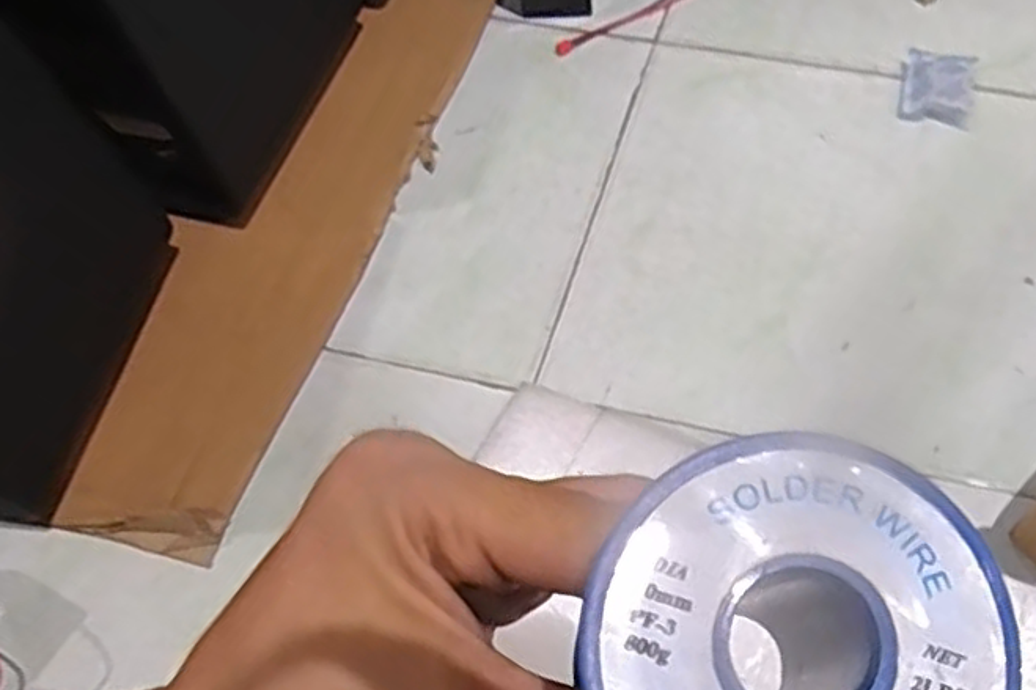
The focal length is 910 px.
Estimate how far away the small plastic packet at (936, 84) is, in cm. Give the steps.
Edges: (900, 83), (973, 94)
True span ≈ 6.8 cm
Span in pixels = √((973 - 900)² + (94 - 83)²) = 74 px
Distance = focal length × true span / span in pixels = 910 × 6.8 / 74 = 83.6 cm
